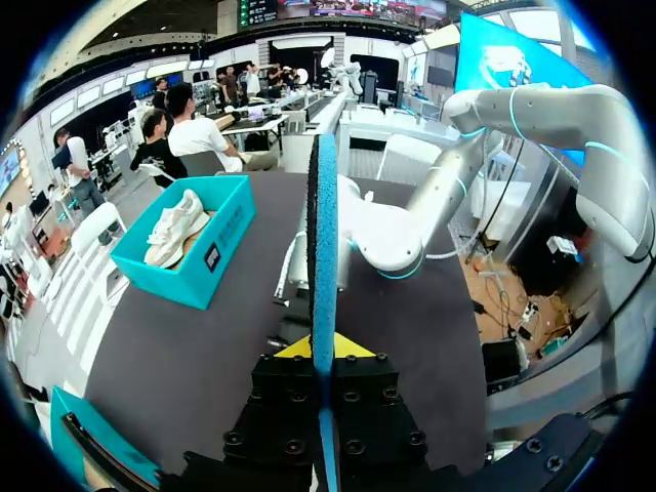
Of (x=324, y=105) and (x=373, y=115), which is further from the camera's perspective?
(x=324, y=105)

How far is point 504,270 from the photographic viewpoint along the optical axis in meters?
1.513

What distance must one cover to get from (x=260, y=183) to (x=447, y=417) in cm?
94.5

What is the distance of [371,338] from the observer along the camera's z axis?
0.408m

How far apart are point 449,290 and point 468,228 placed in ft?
5.628

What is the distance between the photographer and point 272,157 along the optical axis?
5.610 ft

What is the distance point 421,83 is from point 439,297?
658.6cm

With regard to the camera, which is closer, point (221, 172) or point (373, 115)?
point (221, 172)

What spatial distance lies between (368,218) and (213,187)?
21.24 inches

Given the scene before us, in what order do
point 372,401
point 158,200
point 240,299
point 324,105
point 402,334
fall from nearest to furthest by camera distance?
point 372,401, point 402,334, point 240,299, point 158,200, point 324,105

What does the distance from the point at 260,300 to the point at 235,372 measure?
0.173 m

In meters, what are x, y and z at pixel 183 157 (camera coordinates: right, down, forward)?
(-0.967, -0.638, 1.143)

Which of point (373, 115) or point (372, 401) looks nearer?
point (372, 401)

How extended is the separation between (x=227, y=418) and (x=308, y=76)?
652.0cm

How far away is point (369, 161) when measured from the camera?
2.799 m

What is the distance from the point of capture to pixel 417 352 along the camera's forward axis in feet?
1.259

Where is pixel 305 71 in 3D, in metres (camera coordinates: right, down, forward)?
(-0.543, -4.848, 4.342)

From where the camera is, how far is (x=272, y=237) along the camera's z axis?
1.986ft

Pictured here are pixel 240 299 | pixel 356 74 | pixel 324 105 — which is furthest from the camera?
pixel 324 105

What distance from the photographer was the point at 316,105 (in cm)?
317.8

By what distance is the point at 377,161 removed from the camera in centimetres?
280.9

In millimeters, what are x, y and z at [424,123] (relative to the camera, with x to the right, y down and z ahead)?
(902, -1166, 1585)

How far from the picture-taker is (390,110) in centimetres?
162.8
